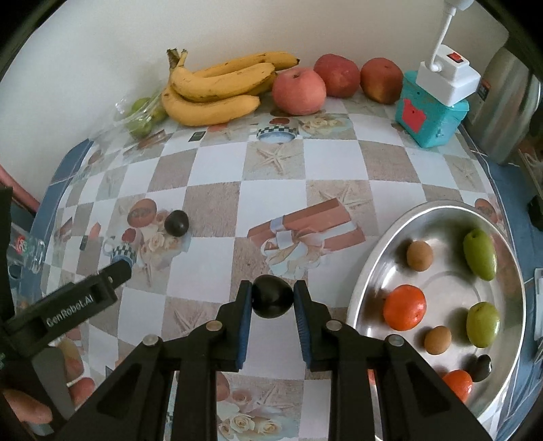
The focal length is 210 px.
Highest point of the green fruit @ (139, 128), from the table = 40 millimeters
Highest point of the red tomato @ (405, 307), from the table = 30 millimeters
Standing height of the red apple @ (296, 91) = 56 millimeters
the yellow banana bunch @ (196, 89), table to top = 77 millimeters
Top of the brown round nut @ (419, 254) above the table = 21 millimeters
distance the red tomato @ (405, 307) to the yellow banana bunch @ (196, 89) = 340 millimeters
